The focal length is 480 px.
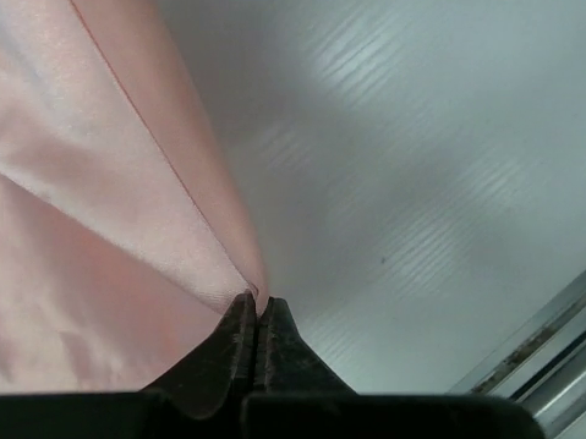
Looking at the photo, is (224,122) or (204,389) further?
(224,122)

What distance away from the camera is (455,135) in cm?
25.4

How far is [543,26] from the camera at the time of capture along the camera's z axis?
0.25m

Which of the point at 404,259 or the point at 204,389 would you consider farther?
the point at 404,259

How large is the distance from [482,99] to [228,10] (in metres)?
0.14

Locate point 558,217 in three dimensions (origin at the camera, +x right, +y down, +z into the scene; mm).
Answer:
(140, -1, 255)

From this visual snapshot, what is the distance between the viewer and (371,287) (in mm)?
254

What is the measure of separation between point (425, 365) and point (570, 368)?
8.0 centimetres

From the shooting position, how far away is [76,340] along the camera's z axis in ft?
0.78

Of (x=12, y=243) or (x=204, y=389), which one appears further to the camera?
(x=12, y=243)

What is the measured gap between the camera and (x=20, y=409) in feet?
0.11

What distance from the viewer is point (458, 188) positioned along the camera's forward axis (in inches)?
10.00

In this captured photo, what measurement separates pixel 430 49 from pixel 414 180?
0.221 feet

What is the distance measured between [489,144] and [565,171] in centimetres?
4.3

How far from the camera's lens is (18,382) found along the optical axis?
24.1cm

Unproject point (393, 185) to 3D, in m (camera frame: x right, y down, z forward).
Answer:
(0.052, -0.018, 0.254)

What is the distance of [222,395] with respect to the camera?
0.07 meters
